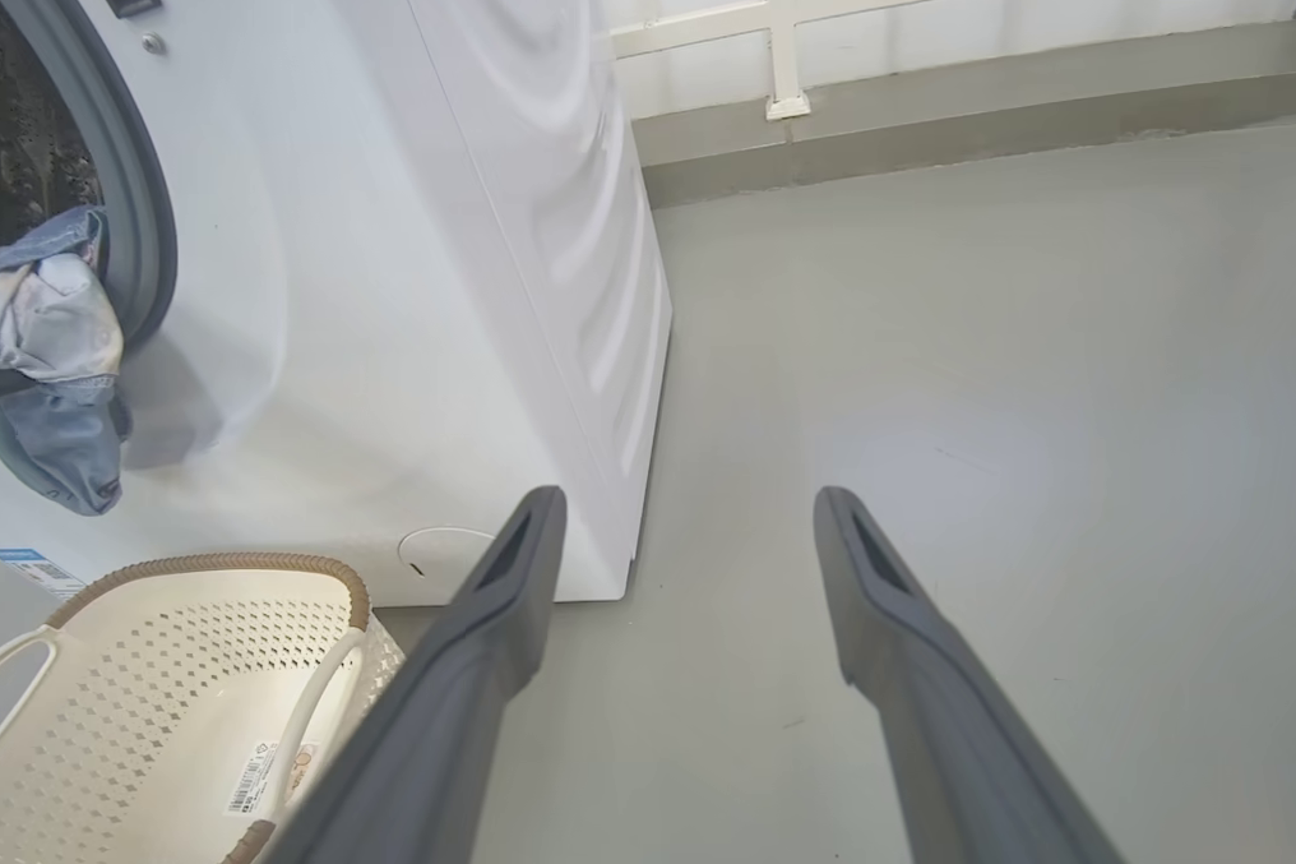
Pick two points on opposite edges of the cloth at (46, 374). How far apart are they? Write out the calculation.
Real span ~ 14.9 cm
Opposite edges: (26, 235), (66, 507)
Apparent span = sqrt((66 - 26)**2 + (507 - 235)**2) = 275 px
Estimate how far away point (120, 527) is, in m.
0.458
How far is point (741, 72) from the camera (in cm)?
100.4
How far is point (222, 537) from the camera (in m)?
0.453
